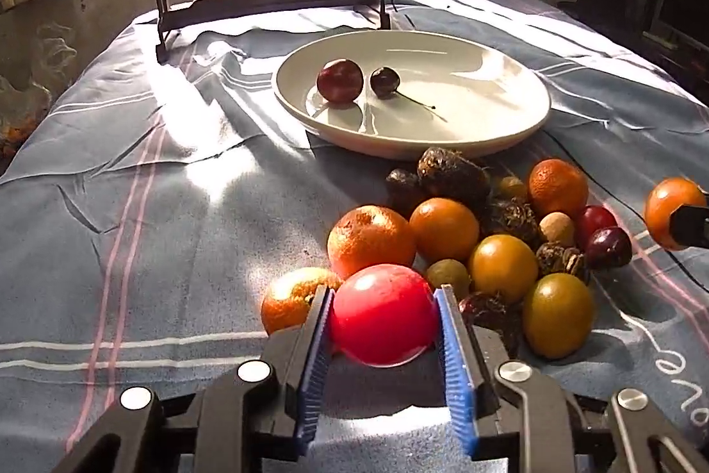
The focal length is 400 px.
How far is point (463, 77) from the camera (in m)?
0.42
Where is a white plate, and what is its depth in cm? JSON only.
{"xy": [508, 100], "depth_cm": 37.5}
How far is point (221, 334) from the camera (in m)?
0.18
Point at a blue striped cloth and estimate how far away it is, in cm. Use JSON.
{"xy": [98, 229], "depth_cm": 22.6}
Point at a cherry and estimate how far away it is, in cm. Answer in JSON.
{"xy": [385, 81], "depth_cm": 35.9}
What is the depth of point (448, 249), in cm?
20.5
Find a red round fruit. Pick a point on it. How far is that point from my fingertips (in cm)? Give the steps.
Where the fingertips would meet: pixel (382, 303), depth ≈ 13.1 cm
Red round fruit: pixel (383, 315), depth ≈ 10.4 cm
Forward = object depth - fingertip depth = 10.4 - 13.1 = -2.7 cm
Right of the fingertips ≈ 0.0 cm
Down from the fingertips ≈ -0.4 cm
Total distance = sqrt(forward^2 + right^2 + down^2) = sqrt((-2.7)^2 + 0.0^2 + (-0.4)^2) = 2.7 cm
